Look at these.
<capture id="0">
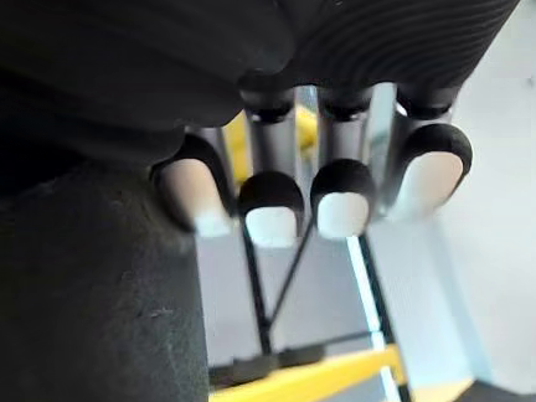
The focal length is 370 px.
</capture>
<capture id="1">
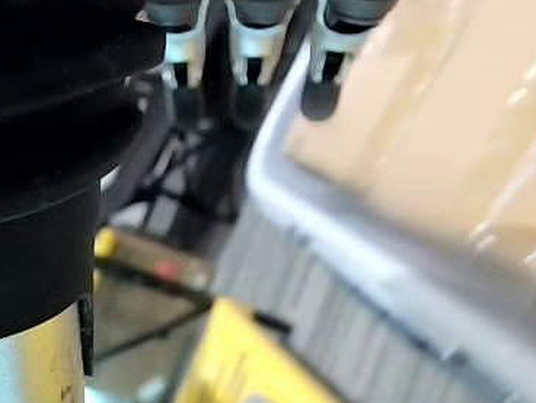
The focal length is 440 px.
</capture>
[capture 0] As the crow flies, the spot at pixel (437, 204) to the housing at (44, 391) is 97 millimetres.
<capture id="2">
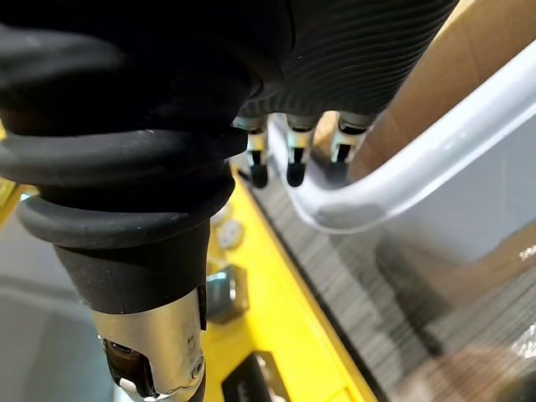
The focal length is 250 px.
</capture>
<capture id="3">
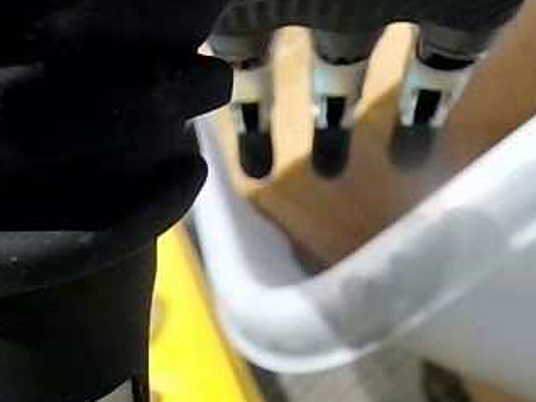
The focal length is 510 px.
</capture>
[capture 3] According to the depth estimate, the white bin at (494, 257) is 160 millimetres from the camera.
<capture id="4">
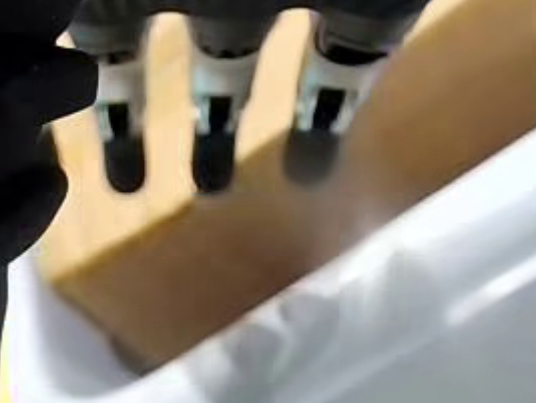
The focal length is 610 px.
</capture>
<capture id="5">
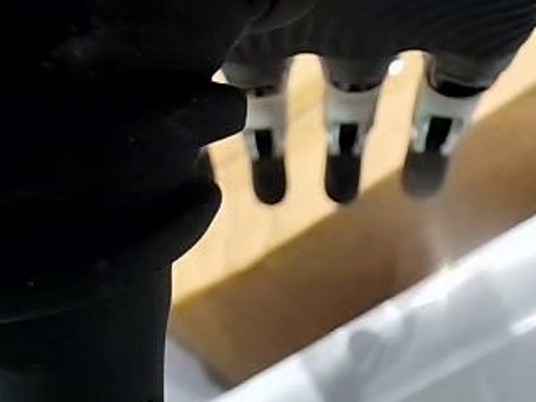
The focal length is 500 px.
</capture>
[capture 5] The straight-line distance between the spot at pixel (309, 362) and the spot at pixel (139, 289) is 116 millimetres.
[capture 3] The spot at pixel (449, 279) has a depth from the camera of 162 millimetres.
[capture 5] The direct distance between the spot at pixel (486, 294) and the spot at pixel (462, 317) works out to 11 millimetres.
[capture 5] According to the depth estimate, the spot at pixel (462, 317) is 156 millimetres from the camera.
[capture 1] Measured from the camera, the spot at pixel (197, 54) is 133 millimetres away.
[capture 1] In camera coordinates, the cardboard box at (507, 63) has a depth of 215 millimetres.
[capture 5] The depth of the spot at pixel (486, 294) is 155 millimetres.
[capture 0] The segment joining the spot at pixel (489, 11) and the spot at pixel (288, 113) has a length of 55 millimetres.
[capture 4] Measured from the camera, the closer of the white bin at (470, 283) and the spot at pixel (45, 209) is the spot at pixel (45, 209).
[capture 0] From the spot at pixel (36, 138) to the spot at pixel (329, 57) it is 55 millimetres.
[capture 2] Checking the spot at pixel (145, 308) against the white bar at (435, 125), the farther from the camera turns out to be the white bar at (435, 125).
